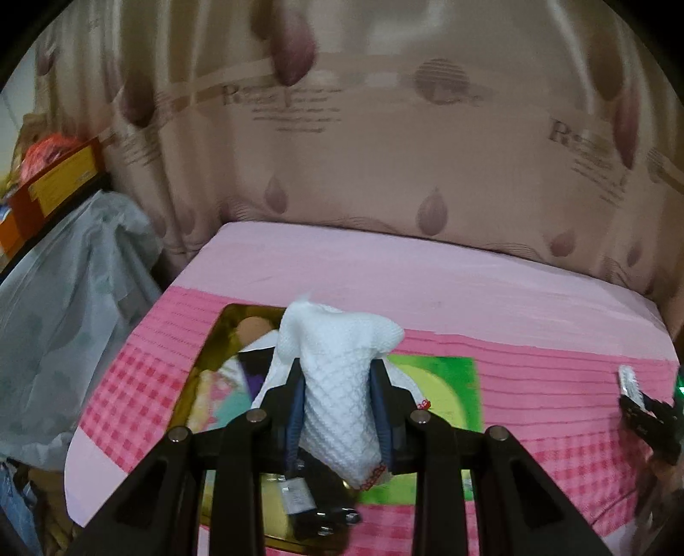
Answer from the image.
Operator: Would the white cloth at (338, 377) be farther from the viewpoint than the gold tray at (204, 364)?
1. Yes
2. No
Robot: 2
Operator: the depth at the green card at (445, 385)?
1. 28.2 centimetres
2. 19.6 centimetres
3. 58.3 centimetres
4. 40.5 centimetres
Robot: 2
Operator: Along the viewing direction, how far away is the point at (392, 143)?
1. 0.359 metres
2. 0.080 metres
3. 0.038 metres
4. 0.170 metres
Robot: 1
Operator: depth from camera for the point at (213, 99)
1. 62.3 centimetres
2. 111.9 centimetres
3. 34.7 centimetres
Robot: 3
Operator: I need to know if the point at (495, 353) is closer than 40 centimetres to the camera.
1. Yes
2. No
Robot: 1
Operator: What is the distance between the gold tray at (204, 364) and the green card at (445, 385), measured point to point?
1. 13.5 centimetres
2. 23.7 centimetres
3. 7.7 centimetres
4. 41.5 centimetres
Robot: 2
